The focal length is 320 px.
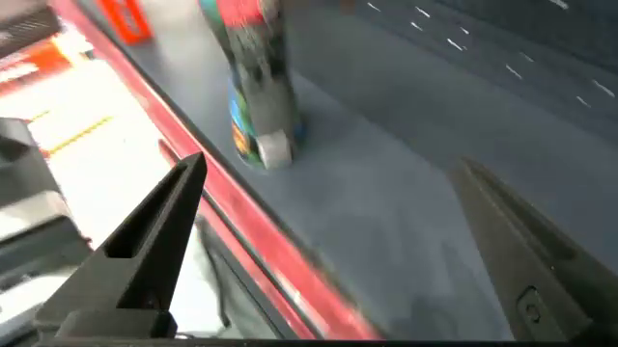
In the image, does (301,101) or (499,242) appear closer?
(499,242)

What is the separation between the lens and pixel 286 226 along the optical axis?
0.272 meters

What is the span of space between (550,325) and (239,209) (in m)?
0.263

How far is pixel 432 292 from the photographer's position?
0.232 metres

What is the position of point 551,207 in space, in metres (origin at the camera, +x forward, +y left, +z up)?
(0.272, -0.212, -0.030)

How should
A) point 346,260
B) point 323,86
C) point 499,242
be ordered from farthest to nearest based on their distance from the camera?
point 323,86 → point 346,260 → point 499,242

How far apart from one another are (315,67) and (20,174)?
1.424 ft

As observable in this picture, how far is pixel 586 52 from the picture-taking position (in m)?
0.293

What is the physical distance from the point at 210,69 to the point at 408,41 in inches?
10.52

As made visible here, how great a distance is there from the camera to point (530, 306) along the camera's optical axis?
0.260 ft

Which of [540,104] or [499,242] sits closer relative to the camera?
[499,242]

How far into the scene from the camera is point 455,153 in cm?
31.2

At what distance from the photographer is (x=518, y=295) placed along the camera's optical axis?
0.276 ft

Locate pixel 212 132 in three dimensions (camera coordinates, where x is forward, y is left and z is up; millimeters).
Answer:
(339, 102, 43)

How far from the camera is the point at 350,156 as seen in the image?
0.315m

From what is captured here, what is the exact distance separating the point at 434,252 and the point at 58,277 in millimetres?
404

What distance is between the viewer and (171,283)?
8.9cm

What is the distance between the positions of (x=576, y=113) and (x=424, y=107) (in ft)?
0.494

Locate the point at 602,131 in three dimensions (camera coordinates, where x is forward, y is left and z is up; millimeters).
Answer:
(316, -296, 42)

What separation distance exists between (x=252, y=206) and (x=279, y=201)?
0.025 m

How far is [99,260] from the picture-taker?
0.073m

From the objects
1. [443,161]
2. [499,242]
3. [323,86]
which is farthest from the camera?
[323,86]

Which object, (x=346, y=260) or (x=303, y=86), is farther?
(x=303, y=86)
